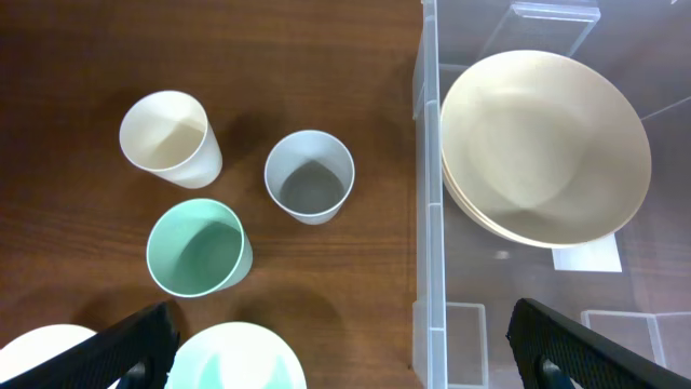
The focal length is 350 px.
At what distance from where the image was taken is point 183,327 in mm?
335

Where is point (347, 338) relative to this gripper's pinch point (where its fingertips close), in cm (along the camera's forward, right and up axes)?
(24.3, 0.1, -10.5)

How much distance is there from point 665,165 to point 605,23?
0.609 ft

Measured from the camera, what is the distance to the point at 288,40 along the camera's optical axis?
44.3 centimetres

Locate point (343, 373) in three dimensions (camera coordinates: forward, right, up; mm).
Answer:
(329, -3, -167)

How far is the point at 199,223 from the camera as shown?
32.5 centimetres

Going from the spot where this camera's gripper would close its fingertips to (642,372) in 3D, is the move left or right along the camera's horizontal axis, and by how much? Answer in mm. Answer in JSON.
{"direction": "right", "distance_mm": 50}

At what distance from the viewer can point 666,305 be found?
358mm

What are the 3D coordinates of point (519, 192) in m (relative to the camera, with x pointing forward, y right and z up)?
(0.386, 0.191, 0.003)

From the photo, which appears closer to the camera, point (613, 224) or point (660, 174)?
point (613, 224)

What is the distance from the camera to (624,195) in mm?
325

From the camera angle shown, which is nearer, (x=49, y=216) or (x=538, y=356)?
(x=538, y=356)

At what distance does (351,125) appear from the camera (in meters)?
0.41

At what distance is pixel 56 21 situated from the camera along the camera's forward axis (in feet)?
1.44

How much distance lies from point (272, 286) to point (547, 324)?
30.3 centimetres

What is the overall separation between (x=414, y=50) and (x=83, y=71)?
1.329 ft

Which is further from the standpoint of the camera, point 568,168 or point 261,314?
point 568,168

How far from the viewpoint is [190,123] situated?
13.87 inches

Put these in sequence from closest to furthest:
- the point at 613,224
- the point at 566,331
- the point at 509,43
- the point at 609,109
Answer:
the point at 566,331, the point at 613,224, the point at 609,109, the point at 509,43

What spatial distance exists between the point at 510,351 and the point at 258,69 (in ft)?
1.36

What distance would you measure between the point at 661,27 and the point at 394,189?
1.022ft

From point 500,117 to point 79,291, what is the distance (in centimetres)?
48.2

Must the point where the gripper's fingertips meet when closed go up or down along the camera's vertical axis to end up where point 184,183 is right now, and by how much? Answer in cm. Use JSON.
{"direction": "up", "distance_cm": 4.6}

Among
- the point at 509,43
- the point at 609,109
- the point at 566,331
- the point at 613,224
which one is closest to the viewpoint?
the point at 566,331

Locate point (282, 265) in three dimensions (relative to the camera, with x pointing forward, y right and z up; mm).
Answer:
(357, -66, -71)

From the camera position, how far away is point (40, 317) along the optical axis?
333 millimetres

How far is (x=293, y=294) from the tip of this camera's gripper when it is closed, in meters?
0.27
